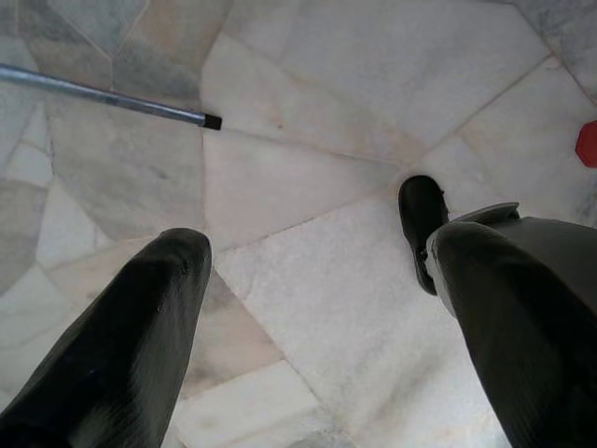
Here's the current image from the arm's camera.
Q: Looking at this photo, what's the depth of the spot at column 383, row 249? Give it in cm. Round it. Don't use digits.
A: sixty-three centimetres
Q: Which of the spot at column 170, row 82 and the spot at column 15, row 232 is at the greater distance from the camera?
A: the spot at column 15, row 232
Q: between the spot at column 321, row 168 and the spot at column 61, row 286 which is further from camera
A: the spot at column 61, row 286
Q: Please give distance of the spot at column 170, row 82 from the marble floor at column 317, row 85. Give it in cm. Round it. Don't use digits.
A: twenty-five centimetres
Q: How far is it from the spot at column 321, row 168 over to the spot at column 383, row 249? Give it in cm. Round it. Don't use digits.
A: seventeen centimetres
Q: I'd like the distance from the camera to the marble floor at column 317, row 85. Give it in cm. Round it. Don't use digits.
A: sixty centimetres
